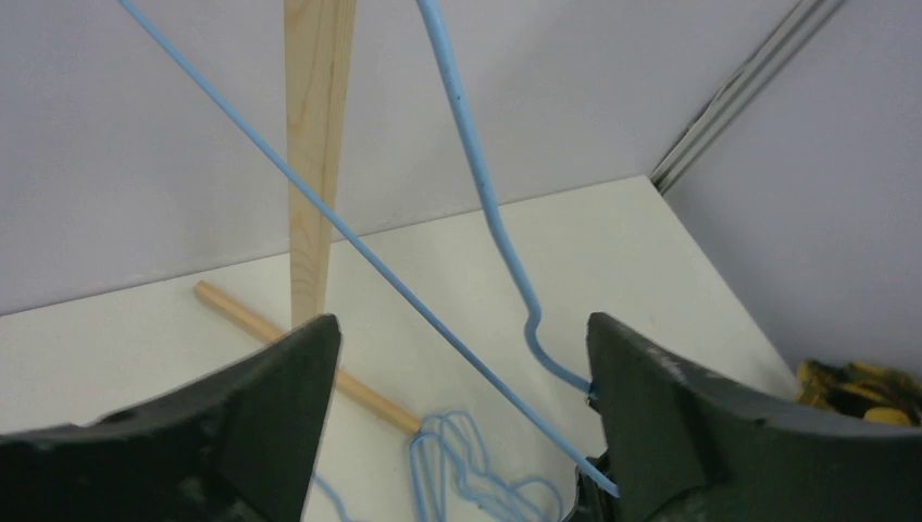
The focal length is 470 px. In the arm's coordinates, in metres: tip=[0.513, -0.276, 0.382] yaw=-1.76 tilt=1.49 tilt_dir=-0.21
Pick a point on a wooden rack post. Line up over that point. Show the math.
Wooden rack post: pixel (316, 163)
Going straight down, the gripper lands at: (371, 495)
Gap right in the image ≈ -0.062 m
Gap up in the image ≈ 0.107 m
Image right, in the arm's axes = (cos(yaw), sin(yaw)) = (cos(-1.76), sin(-1.76)) = (-0.188, -0.982)
Image up, in the arm's axes = (-sin(yaw), cos(yaw)) = (0.982, -0.188)
Move = gap right × image right + gap up × image up = -0.062 × (-0.188, -0.982) + 0.107 × (0.982, -0.188) = (0.117, 0.041) m
New position = tip + move = (0.513, -0.276) + (0.117, 0.041) = (0.630, -0.235) m
Length of the move = √(0.117² + 0.041²) = 0.124 m
Lined up already (within 0.02 m)? 0.124 ≥ 0.02, so no
